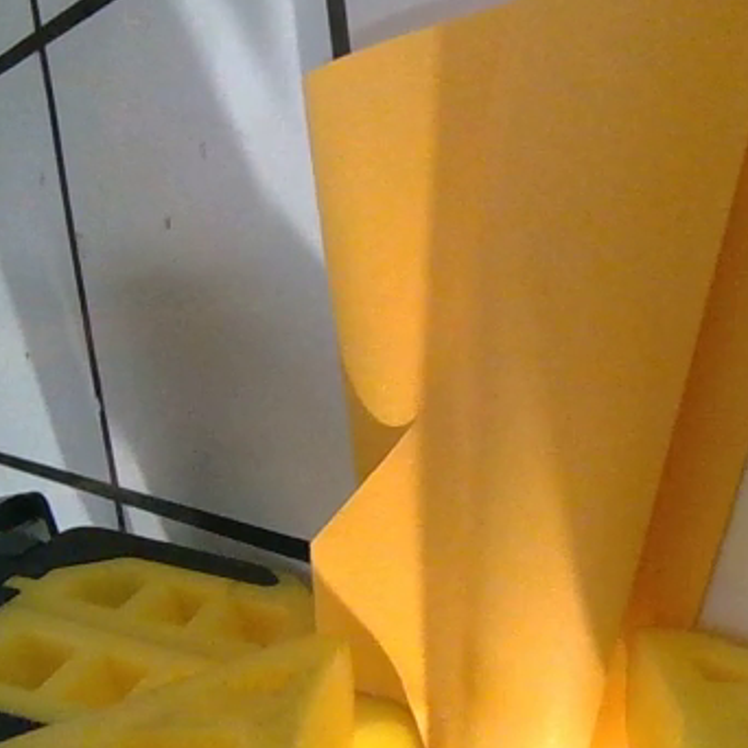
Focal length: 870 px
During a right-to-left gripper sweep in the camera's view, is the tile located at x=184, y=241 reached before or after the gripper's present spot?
after
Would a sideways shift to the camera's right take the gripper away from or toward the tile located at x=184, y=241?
away from
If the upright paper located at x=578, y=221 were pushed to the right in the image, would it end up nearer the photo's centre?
no
